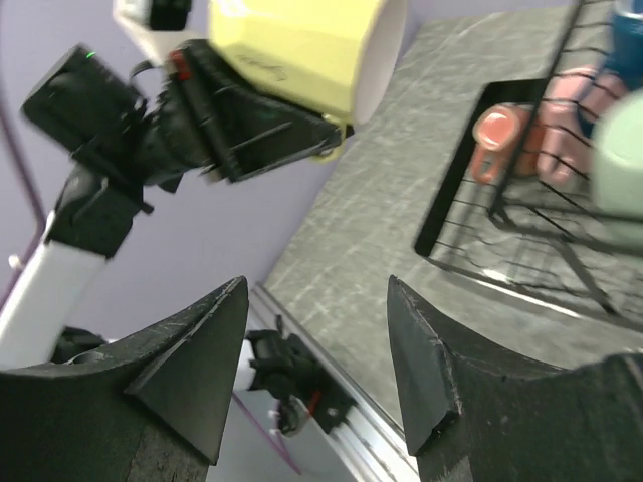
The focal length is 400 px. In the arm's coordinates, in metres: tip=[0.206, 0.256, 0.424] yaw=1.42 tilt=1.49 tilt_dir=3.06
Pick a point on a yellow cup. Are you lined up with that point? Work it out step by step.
Yellow cup: pixel (323, 55)
Spot straight below the gripper: (591, 421)
Gap right in the image ≈ 0.003 m
Gap up in the image ≈ 0.146 m
Image right, in the arm's axes = (cos(yaw), sin(yaw)) = (cos(1.42), sin(1.42)) = (0.150, 0.989)
Image up, in the arm's axes = (-sin(yaw), cos(yaw)) = (-0.989, 0.150)
Move = gap right × image right + gap up × image up = 0.003 × (0.150, 0.989) + 0.146 × (-0.989, 0.150) = (-0.144, 0.025) m
New position = tip + move = (0.206, 0.256) + (-0.144, 0.025) = (0.062, 0.281) m
Distance to move = √((-0.144)² + 0.025²) = 0.146 m
Lined up (within 0.02 m)? 0.146 ≥ 0.02, so no
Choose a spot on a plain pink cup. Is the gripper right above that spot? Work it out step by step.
Plain pink cup: pixel (561, 141)
Spot straight below the gripper: (591, 421)
Gap right in the image ≈ 0.082 m, after correcting for the viewing angle (in raw pixels, the point is left of the landing spot)
Gap up in the image ≈ 0.273 m
Image right, in the arm's axes = (cos(yaw), sin(yaw)) = (cos(1.42), sin(1.42)) = (0.150, 0.989)
Image up, in the arm's axes = (-sin(yaw), cos(yaw)) = (-0.989, 0.150)
Move = gap right × image right + gap up × image up = 0.082 × (0.150, 0.989) + 0.273 × (-0.989, 0.150) = (-0.258, 0.122) m
New position = tip + move = (0.206, 0.256) + (-0.258, 0.122) = (-0.052, 0.378) m
Distance to move = √((-0.258)² + 0.122²) = 0.285 m
Lined up (within 0.02 m)? 0.285 ≥ 0.02, so no
